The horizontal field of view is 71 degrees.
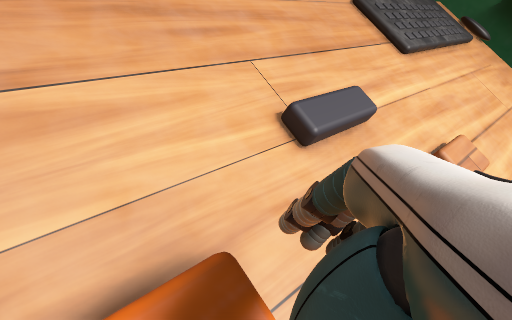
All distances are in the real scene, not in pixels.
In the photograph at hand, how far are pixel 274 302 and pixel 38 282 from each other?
7.17 inches

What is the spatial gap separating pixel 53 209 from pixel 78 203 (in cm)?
1.8

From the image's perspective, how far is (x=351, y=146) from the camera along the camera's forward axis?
0.51 metres

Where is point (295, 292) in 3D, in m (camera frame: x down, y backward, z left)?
(0.121, -0.328, -0.036)

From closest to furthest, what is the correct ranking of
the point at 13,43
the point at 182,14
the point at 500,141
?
1. the point at 13,43
2. the point at 182,14
3. the point at 500,141

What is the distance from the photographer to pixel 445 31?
99.9 centimetres

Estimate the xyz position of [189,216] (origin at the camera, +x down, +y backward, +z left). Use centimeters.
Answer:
(5.1, -32.3, 6.0)

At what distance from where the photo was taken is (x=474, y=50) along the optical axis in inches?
45.19

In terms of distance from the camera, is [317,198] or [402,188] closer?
[402,188]

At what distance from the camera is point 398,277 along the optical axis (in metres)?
0.08

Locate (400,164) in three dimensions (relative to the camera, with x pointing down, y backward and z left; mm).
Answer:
(1, -104, -42)

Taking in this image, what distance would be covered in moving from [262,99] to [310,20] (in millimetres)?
307

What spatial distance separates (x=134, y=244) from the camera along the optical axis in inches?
11.25

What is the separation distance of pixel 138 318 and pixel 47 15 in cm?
35.7

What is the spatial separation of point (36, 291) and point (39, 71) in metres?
0.21

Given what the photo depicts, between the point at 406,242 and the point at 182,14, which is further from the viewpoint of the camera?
the point at 182,14

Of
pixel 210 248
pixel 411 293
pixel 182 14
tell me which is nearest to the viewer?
pixel 411 293

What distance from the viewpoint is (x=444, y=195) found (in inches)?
3.04

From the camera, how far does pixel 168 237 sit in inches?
11.91

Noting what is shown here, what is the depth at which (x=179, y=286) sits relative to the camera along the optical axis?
7.57 inches

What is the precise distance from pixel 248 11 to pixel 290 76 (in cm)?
15.0

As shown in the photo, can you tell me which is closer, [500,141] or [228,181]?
[228,181]

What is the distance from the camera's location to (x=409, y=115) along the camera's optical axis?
653mm
